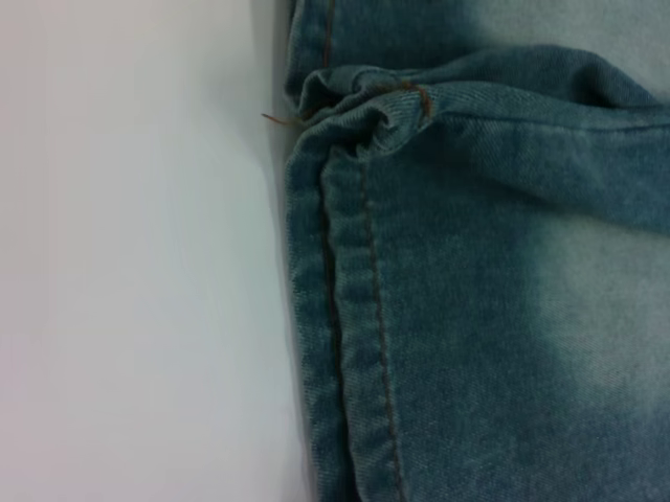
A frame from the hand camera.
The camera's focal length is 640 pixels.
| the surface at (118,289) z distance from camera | 16.3 centimeters |
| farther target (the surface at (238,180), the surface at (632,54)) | the surface at (632,54) |
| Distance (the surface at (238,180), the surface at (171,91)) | 3.0 centimeters |
